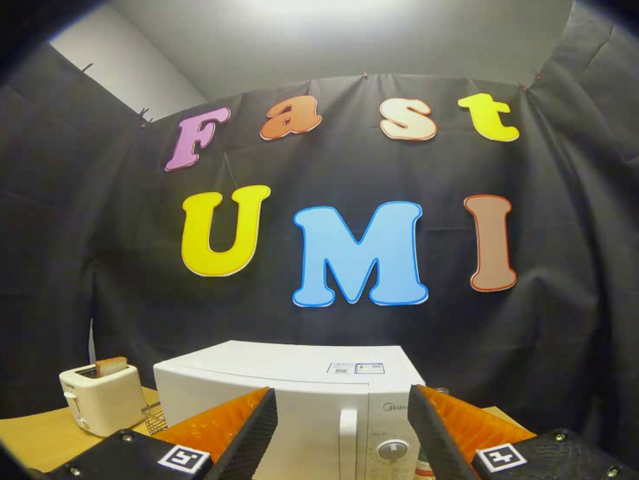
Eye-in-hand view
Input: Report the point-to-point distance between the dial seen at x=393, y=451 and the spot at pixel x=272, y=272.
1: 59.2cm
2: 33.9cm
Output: 1
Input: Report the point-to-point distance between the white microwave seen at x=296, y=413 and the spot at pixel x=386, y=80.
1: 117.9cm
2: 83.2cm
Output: 1
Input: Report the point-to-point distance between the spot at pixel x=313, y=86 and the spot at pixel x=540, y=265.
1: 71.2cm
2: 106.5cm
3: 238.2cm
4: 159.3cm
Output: 2
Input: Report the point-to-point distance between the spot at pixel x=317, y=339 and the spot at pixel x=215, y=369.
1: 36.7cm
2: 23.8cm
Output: 1
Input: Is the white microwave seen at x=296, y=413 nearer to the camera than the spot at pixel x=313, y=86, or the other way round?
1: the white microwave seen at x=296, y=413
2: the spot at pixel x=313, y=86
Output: 1
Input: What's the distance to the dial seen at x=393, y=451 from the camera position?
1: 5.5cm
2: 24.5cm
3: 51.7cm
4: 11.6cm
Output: 2
